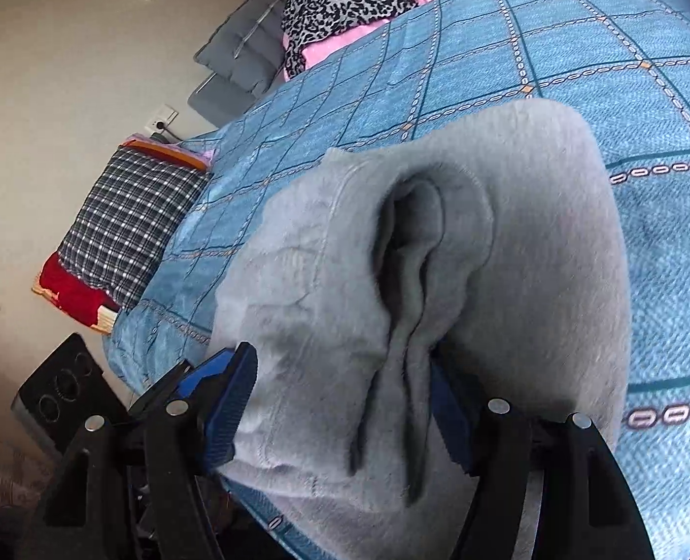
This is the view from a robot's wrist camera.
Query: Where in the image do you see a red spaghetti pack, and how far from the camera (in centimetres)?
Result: No red spaghetti pack in view, so I can't say.
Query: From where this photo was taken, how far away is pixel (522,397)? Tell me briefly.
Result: About 9.4 cm from the camera.
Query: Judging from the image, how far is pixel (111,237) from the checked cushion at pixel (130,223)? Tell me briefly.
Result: About 6.9 cm, straight-line.
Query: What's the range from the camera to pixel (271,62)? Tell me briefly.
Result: About 130.3 cm.
